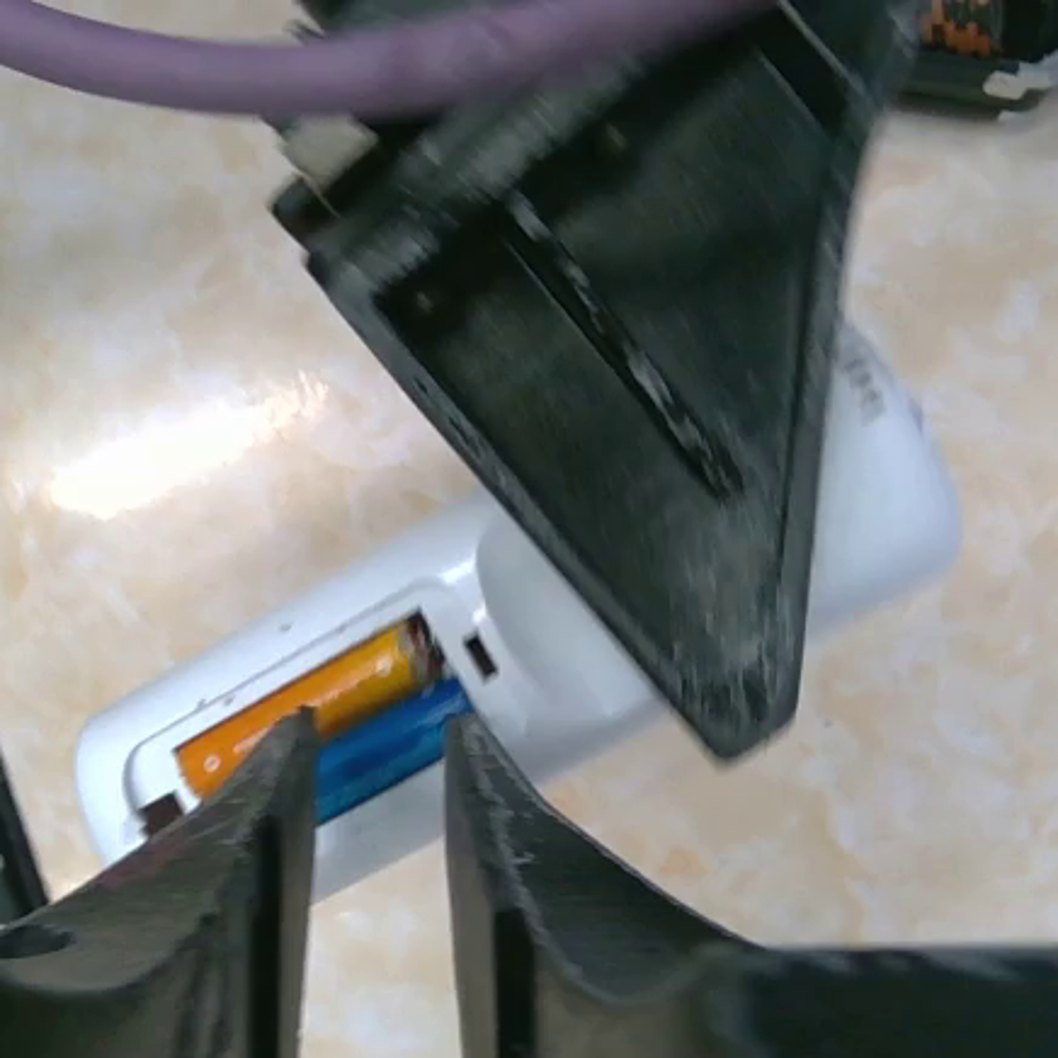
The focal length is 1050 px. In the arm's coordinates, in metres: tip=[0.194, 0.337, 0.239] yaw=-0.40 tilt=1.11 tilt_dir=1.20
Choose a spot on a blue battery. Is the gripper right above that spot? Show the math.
Blue battery: pixel (389, 746)
Spot straight below the gripper: (383, 738)
Error right in the picture ~ 0.001 m
Error up in the picture ~ -0.002 m
Picture right, in the arm's axes = (cos(yaw), sin(yaw)) = (cos(-0.40), sin(-0.40)) = (0.921, -0.389)
Picture up, in the arm's axes = (-sin(yaw), cos(yaw)) = (0.389, 0.921)
Move = error right * picture right + error up * picture up = 0.001 * (0.921, -0.389) + (-0.002) * (0.389, 0.921) = (0.000, -0.002) m
New position = tip + move = (0.194, 0.337) + (0.000, -0.002) = (0.194, 0.335) m
Length of the move = sqrt(0.000**2 + (-0.002)**2) = 0.002 m
Lined up (within 0.02 m)? 0.002 < 0.02, so yes
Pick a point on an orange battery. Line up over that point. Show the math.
Orange battery: pixel (374, 673)
Spot straight below the gripper: (383, 738)
Error right in the picture ~ -0.001 m
Error up in the picture ~ 0.008 m
Picture right, in the arm's axes = (cos(yaw), sin(yaw)) = (cos(-0.40), sin(-0.40)) = (0.921, -0.389)
Picture up, in the arm's axes = (-sin(yaw), cos(yaw)) = (0.389, 0.921)
Move = error right * picture right + error up * picture up = -0.001 * (0.921, -0.389) + 0.008 * (0.389, 0.921) = (0.002, 0.008) m
New position = tip + move = (0.194, 0.337) + (0.002, 0.008) = (0.196, 0.345) m
Length of the move = sqrt(0.002**2 + 0.008**2) = 0.008 m
Already lined up (within 0.02 m)? 0.008 < 0.02, so yes
